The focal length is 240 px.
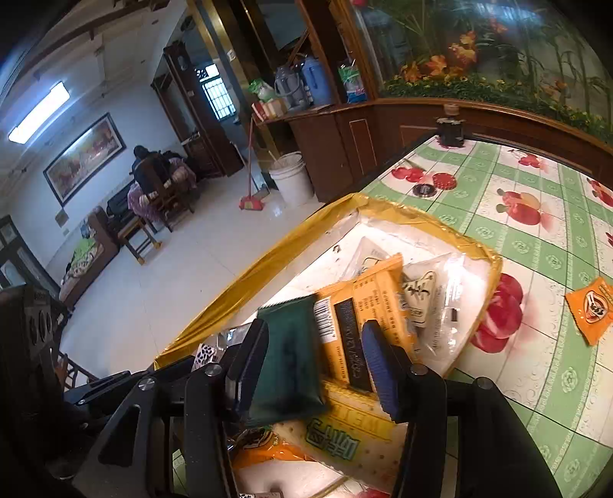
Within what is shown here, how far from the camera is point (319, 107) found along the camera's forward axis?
4.153ft

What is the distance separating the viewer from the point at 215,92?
12.538ft

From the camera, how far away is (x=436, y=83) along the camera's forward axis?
0.784 m

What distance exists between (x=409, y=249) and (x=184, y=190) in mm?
3346

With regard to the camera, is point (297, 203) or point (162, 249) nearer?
point (297, 203)

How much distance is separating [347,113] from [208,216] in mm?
1997

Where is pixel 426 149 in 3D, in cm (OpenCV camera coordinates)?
(23.3, -23.5, 40.5)

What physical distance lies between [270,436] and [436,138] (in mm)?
597

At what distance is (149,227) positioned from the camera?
9.119 ft

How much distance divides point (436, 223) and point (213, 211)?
109.08 inches

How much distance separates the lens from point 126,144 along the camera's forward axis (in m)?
3.019

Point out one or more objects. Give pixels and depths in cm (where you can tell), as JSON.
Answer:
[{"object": "cracker packet", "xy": [345, 433], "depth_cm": 9.5}, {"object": "small orange packet", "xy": [592, 307]}, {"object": "green fruit-print tablecloth", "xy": [536, 245]}, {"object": "dark bottle", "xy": [452, 126], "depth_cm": 36.5}, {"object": "orange barcode packet", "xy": [368, 303], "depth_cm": 13.5}, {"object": "dark green packet", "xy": [287, 356]}]

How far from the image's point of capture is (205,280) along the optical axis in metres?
1.678

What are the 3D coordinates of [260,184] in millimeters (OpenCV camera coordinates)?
(-580, -883, 2465)

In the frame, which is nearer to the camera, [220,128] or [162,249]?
[162,249]

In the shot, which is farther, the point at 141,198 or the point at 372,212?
the point at 141,198

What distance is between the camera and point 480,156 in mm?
340

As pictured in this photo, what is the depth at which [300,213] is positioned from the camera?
186.7cm
